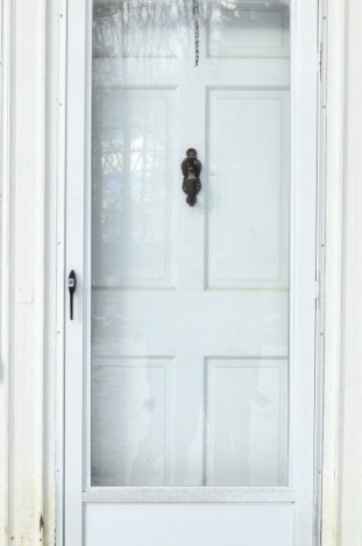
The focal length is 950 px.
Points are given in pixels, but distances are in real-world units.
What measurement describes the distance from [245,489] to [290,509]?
0.62 feet

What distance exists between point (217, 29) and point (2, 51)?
32.9 inches

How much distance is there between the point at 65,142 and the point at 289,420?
1376 millimetres

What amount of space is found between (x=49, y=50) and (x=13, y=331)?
1075 millimetres

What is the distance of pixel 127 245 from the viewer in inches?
148

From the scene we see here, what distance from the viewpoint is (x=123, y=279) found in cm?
375

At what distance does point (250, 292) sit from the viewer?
147 inches

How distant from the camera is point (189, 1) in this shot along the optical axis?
146 inches

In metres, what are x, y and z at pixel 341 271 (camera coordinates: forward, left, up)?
(3.61, -0.61, 0.00)

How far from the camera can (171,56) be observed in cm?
374

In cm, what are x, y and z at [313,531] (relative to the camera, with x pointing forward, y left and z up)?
(364, -51, -99)

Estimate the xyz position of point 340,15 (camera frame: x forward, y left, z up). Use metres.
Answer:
(3.58, -0.60, 0.97)

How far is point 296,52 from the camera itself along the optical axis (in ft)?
11.9

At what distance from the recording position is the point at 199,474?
378 cm

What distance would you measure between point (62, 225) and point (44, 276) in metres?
0.21

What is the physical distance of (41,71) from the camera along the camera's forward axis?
11.8 feet

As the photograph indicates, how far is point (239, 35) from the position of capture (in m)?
3.73

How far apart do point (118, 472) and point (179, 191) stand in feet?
3.74
